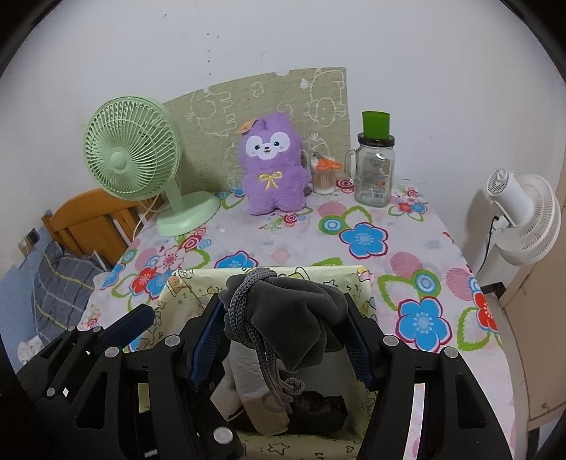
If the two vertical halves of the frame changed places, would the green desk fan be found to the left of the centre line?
no
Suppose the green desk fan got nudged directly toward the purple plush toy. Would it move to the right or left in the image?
right
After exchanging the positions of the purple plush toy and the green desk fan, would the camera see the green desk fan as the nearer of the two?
no
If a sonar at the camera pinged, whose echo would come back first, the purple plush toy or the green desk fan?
the green desk fan
